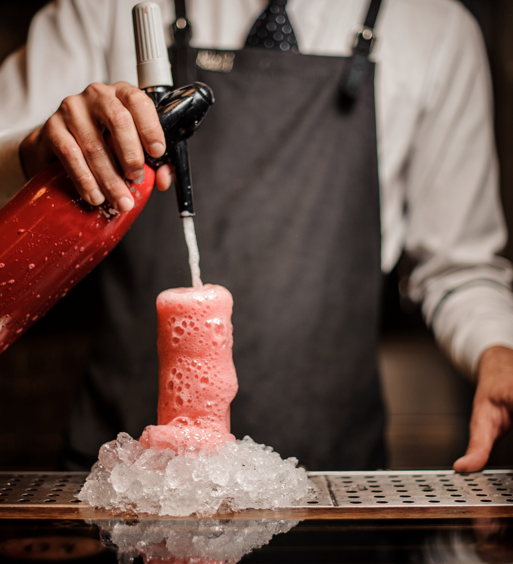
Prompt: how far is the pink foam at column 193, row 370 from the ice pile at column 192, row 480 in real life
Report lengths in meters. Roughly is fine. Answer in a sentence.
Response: A string stretched from the ice pile at column 192, row 480 to the pink foam at column 193, row 370 would measure 0.10 m.

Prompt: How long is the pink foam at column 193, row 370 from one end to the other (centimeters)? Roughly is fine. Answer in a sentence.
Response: A ruler laid along the pink foam at column 193, row 370 would read about 14 cm.

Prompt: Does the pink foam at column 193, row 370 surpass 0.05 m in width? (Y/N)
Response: Y

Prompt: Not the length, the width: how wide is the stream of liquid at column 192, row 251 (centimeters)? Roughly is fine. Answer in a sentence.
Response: Edge to edge, the stream of liquid at column 192, row 251 spans 1 cm.

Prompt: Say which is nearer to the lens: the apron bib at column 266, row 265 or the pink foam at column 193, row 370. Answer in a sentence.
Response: Comparing the apron bib at column 266, row 265 with the pink foam at column 193, row 370, the nearer to the camera is the pink foam.

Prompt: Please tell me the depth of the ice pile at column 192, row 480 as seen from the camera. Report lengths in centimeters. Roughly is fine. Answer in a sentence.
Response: Measured from the camera, the ice pile at column 192, row 480 is 68 cm away.

